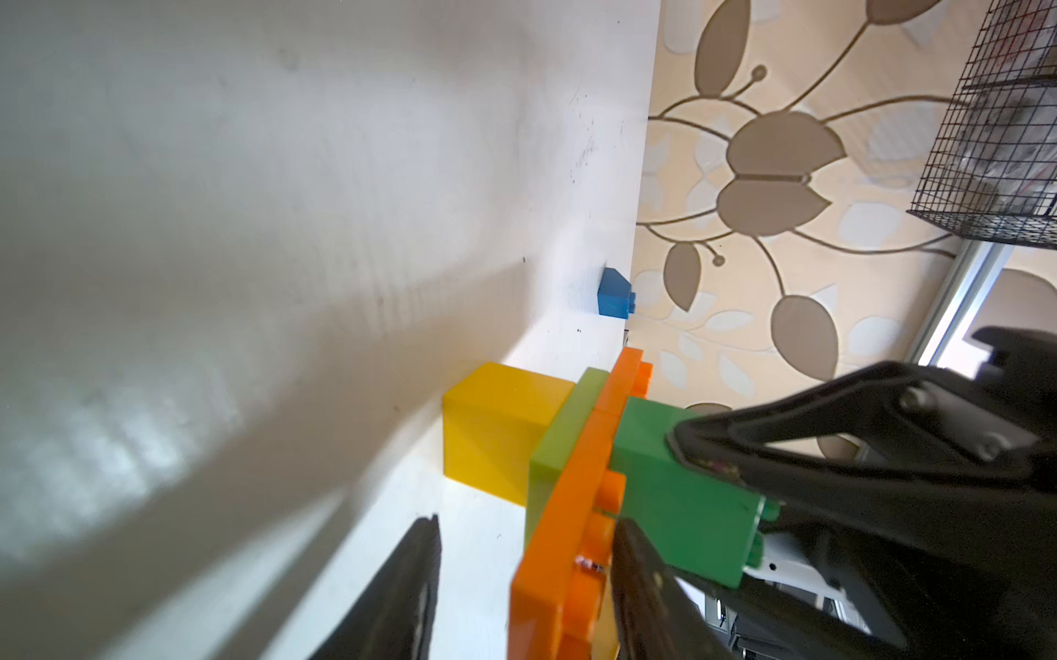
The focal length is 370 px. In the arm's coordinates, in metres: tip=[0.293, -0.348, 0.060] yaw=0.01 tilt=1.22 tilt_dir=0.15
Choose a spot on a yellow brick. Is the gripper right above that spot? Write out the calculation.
Yellow brick: pixel (491, 428)
Spot straight below the gripper: (398, 494)
Offset right in the image: about 0.024 m
Offset up in the image: about 0.010 m
Image right, in the arm's axes = (cos(yaw), sin(yaw)) = (cos(0.01), sin(0.01)) = (1.000, 0.010)
Image up, in the arm's axes = (-sin(yaw), cos(yaw)) = (-0.010, 1.000)
Move = offset right * image right + offset up * image up = 0.024 * (1.000, 0.010) + 0.010 * (-0.010, 1.000) = (0.024, 0.010) m
New position = tip + move = (0.293, -0.348) + (0.024, 0.010) = (0.317, -0.338) m
Length of the move = sqrt(0.024^2 + 0.010^2) = 0.026 m
Lined up (within 0.02 m)? 0.026 >= 0.02, so no
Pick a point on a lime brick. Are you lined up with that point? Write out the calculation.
Lime brick: pixel (557, 451)
Spot straight below the gripper: (398, 494)
Offset right in the image: about 0.014 m
Offset up in the image: about 0.016 m
Image right, in the arm's axes = (cos(yaw), sin(yaw)) = (cos(0.01), sin(0.01)) = (1.000, 0.010)
Image up, in the arm's axes = (-sin(yaw), cos(yaw)) = (-0.010, 1.000)
Move = offset right * image right + offset up * image up = 0.014 * (1.000, 0.010) + 0.016 * (-0.010, 1.000) = (0.014, 0.016) m
New position = tip + move = (0.293, -0.348) + (0.014, 0.016) = (0.307, -0.332) m
Length of the move = sqrt(0.014^2 + 0.016^2) = 0.021 m
Lined up (within 0.02 m)? 0.021 >= 0.02, so no
